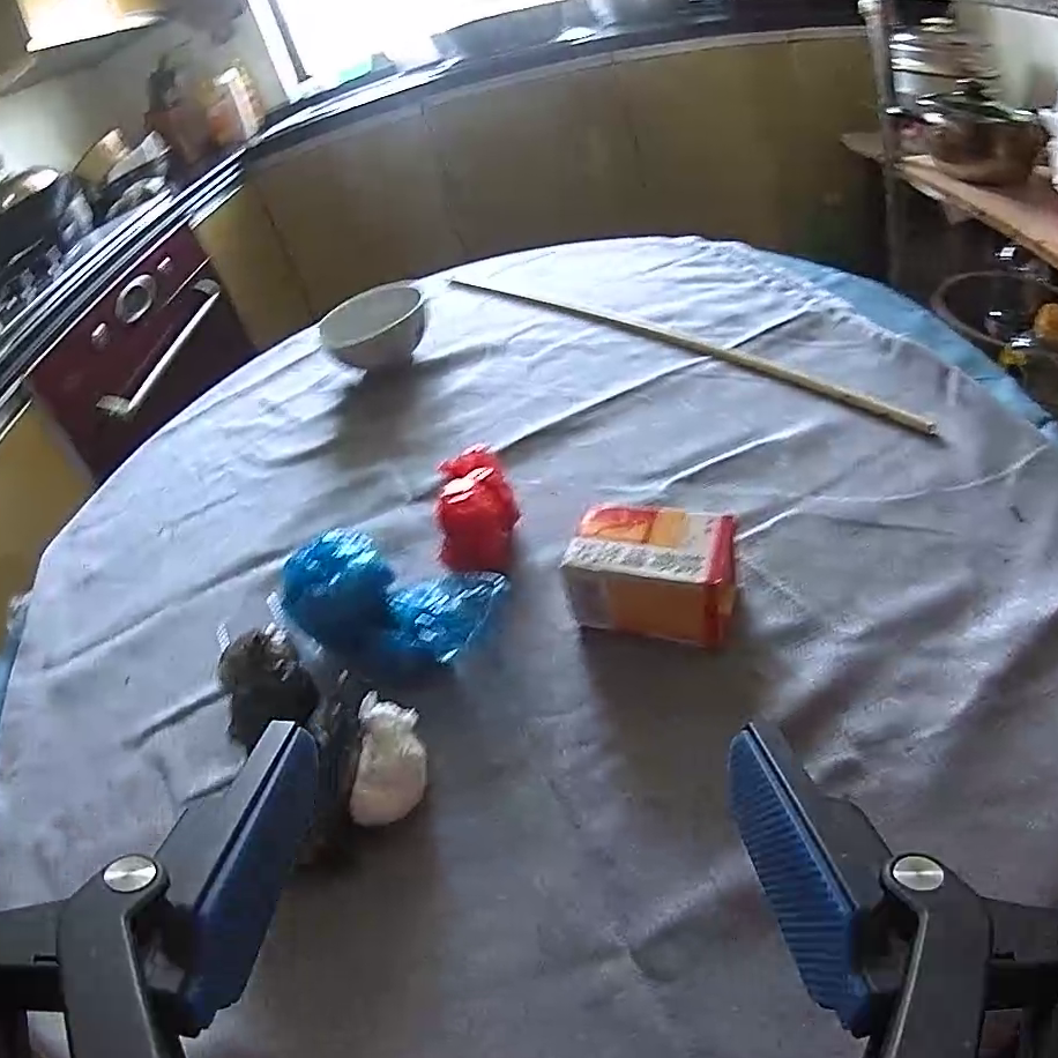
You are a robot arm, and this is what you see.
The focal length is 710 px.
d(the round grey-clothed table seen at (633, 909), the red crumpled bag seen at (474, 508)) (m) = 0.239
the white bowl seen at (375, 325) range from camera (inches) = 26.5
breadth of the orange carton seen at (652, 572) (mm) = 89
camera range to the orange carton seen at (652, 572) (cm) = 34.3
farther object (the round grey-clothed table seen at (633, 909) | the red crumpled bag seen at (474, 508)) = red crumpled bag
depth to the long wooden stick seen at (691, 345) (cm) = 55.9
